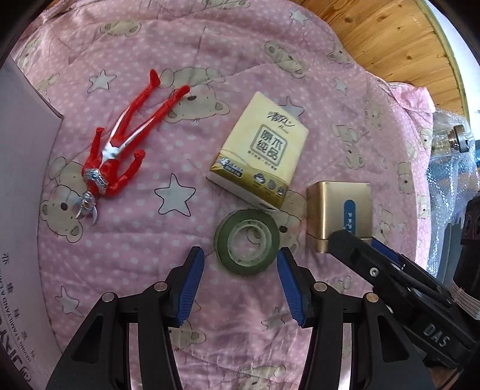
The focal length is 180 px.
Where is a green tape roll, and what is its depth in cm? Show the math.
Location: (245, 265)
Opposite edges: (246, 209), (246, 275)
Apparent span = 275 − 209 = 66 px
Physical span ≈ 4.9 cm
Distance from the camera = focal length × physical span ÷ apparent span = 180 × 4.9 ÷ 66 = 13.4 cm
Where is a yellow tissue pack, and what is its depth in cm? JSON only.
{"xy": [254, 165], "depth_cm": 11.1}
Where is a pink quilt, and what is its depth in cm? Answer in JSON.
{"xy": [124, 252], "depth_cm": 10.4}
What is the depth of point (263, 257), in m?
0.13
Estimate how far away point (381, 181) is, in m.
0.20
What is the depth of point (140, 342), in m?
0.04
